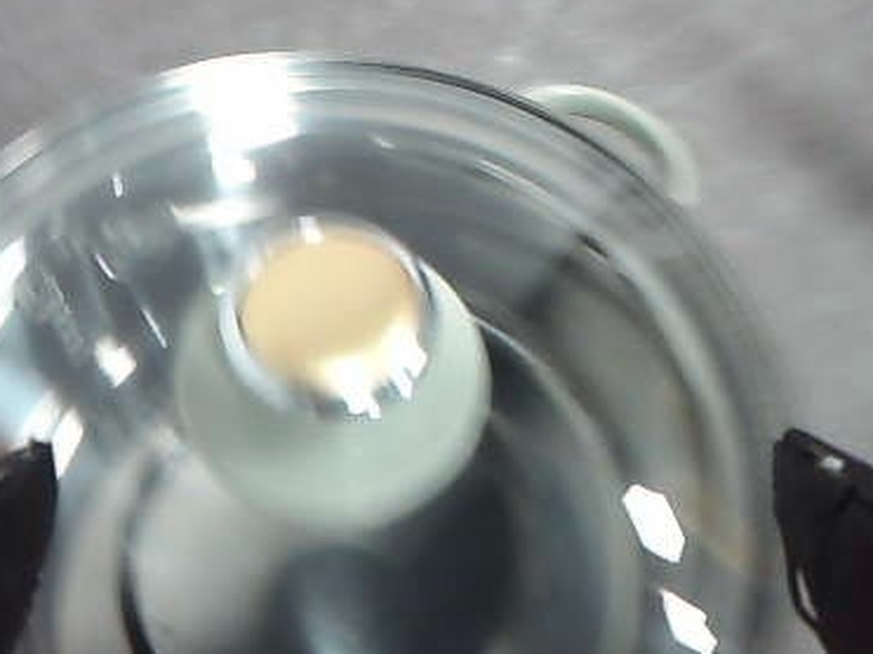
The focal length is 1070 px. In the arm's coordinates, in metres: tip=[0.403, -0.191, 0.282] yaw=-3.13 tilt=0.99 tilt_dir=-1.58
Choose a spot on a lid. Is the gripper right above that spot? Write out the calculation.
Lid: at (295, 469)
Where the gripper would land: below the picture
Gap right in the picture ≈ -0.024 m
Gap up in the picture ≈ 0.044 m
Picture right, in the arm's axes = (cos(yaw), sin(yaw)) = (cos(-3.13), sin(-3.13)) = (-1.000, -0.012)
Picture up, in the arm's axes = (-sin(yaw), cos(yaw)) = (0.012, -1.000)
Move = gap right · picture right + gap up · picture up = -0.024 · (-1.000, -0.012) + 0.044 · (0.012, -1.000) = (0.025, -0.044) m
Target = tip + move = (0.403, -0.191) + (0.025, -0.044) = (0.428, -0.235) m
Distance to move = √(0.025² + (-0.044)²) = 0.051 m
Lined up (within 0.02 m)? 0.051 ≥ 0.02, so no
